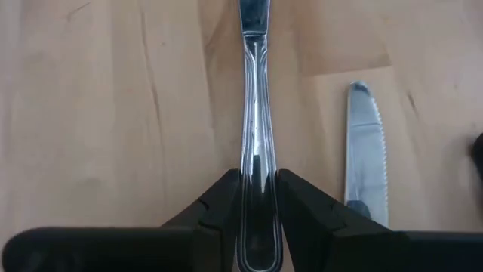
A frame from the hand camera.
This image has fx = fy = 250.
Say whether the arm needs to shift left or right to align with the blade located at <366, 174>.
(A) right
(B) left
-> A
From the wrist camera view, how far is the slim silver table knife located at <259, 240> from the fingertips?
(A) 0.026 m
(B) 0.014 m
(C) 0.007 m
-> A
